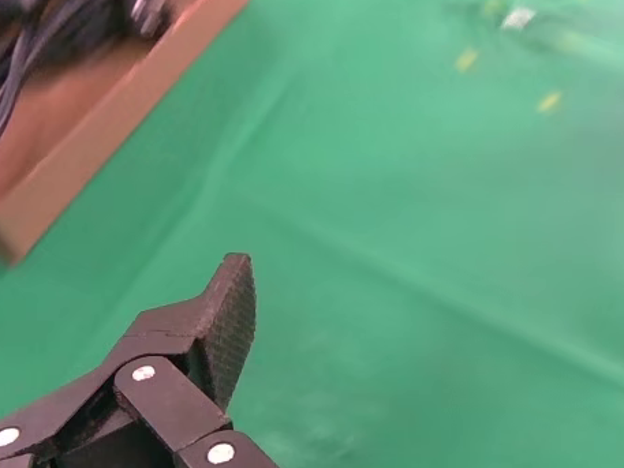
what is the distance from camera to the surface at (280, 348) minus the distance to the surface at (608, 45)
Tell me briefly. -0.113 metres, approximately.
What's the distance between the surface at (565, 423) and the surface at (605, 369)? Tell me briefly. 0.042 metres
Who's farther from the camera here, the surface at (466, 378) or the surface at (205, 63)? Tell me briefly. The surface at (205, 63) is the more distant one.
